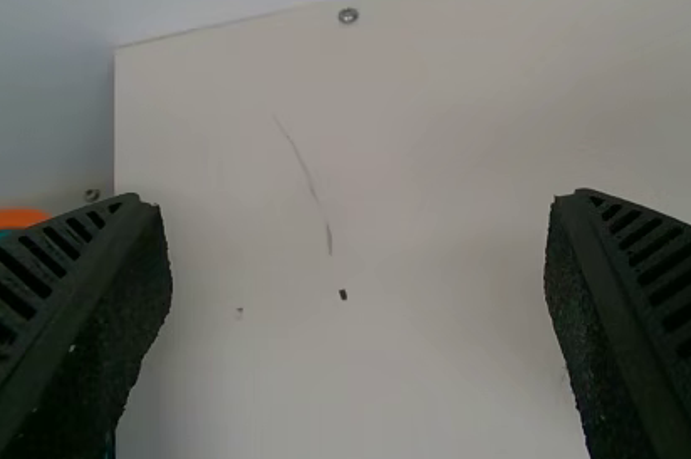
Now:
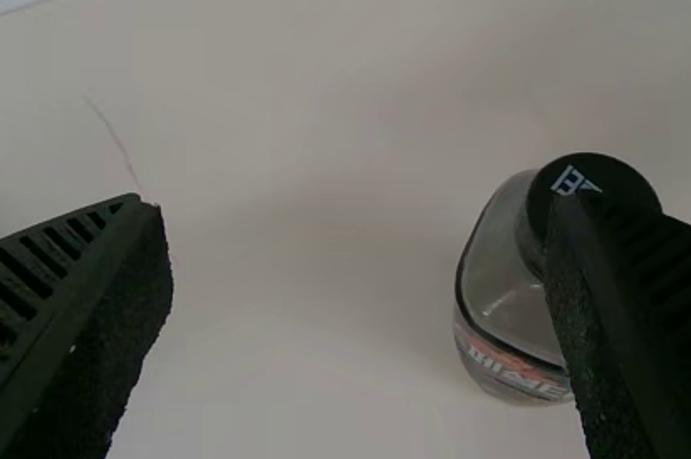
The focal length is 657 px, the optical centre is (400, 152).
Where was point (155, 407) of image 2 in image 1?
[323, 428]
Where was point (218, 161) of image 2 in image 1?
[397, 195]
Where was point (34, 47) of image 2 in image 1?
[230, 64]
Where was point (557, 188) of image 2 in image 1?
out of view
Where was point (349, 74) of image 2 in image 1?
[530, 126]
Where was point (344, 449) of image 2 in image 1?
out of view
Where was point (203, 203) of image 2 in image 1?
[381, 234]
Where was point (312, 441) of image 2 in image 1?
out of view
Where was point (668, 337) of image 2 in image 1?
on the gripper
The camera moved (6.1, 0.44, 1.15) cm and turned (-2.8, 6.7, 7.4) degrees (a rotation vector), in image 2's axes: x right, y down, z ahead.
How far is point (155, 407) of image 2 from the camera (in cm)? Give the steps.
Match in image 1: (323, 428)
Lens distortion: small
Corrected for the turn = (323, 428) rotated by (2.8, -6.7, -7.4) degrees = (281, 408)
Disparity in x = 281 - 155 = 126 px
Pixels from centre = 281 - 400 = -119 px
Depth = (focal length · move right - pixels from centre · move ahead) / disparity = (657 · 6.1 - (-119) · 1.15) / 126 = (4007.7 - (-136.85)) / 126 = 4144.55 / 126 = 32.9 cm
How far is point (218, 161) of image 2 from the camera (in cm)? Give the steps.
Match in image 1: (397, 195)
Lens distortion: small
Corrected for the turn = (397, 195) rotated by (2.8, -6.7, -7.4) degrees = (324, 168)
Disparity in x = 324 - 218 = 106 px
Pixels from centre = 324 - 400 = -76 px
Depth = (focal length · move right - pixels from centre · move ahead) / disparity = (657 · 6.1 - (-76) · 1.15) / 106 = (4007.7 - (-87.4)) / 106 = 4095.1 / 106 = 38.6 cm
